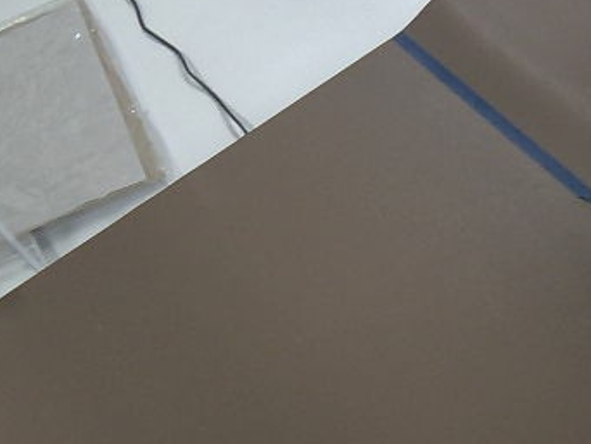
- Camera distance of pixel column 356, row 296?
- 0.506 metres.
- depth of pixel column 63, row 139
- 0.765 metres.
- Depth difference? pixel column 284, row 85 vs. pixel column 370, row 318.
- 0.265 metres.
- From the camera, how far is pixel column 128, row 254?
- 0.561 metres.
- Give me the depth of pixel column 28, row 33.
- 0.857 metres.
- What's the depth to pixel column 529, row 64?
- 0.578 metres.
